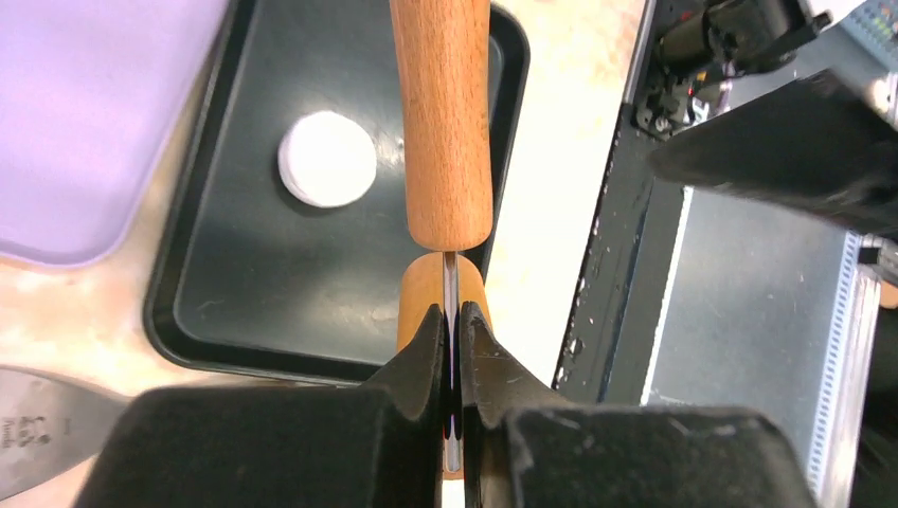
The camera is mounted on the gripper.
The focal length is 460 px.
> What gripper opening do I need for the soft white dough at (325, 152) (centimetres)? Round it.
About 7cm.
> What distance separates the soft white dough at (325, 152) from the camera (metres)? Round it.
About 0.33m.
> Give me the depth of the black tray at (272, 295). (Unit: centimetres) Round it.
About 34cm.
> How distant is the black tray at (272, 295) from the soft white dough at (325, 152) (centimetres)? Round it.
About 11cm.
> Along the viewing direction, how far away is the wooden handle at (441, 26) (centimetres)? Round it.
About 12cm.
